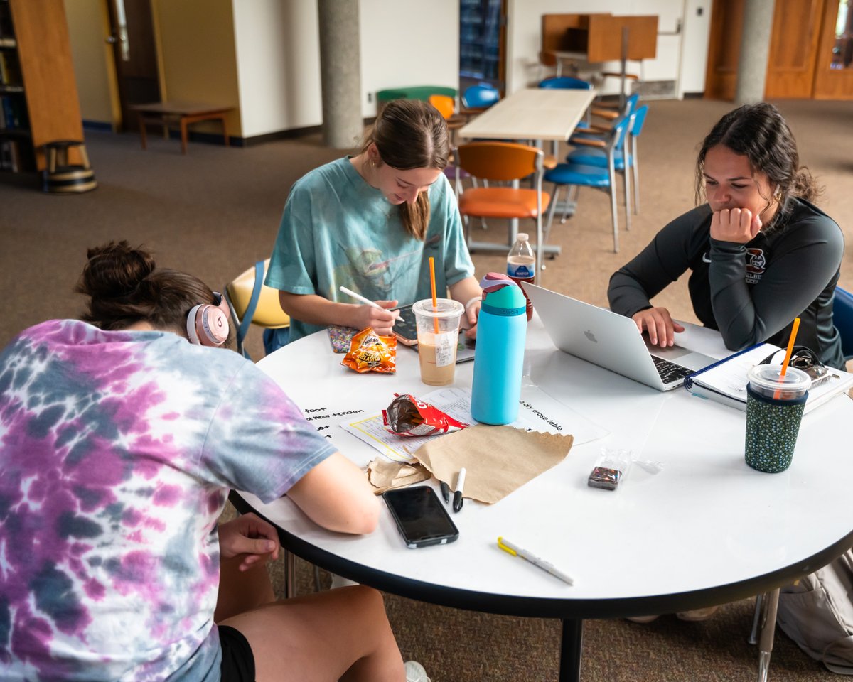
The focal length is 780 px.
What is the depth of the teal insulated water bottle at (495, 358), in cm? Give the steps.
Opposite edges: (506, 275), (493, 425)
True span ≈ 25.1 cm
Apparent span = √((506 - 493)² + (425 - 275)²) = 151 px
Depth = focal length × true span / apparent span = 780 × 25.1 / 151 = 129.7 cm
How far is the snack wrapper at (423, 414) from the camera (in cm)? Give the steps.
Opposite edges: (395, 395), (464, 428)
True span ≈ 13.0 cm
Apparent span = √((464 - 395)² + (428 - 395)²) = 76 px
Depth = focal length × true span / apparent span = 780 × 13.0 / 76 = 133.4 cm
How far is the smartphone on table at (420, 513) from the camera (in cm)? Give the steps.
Opposite edges: (407, 487), (434, 545)
True span ≈ 9.1 cm
Apparent span = √((434 - 407)² + (545 - 487)²) = 64 px
Depth = focal length × true span / apparent span = 780 × 9.1 / 64 = 110.9 cm
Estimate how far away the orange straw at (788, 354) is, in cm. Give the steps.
Opposite edges: (798, 317), (780, 382)
True span ≈ 10.3 cm
Apparent span = √((798 - 780)² + (382 - 317)²) = 67 px
Depth = focal length × true span / apparent span = 780 × 10.3 / 67 = 119.9 cm
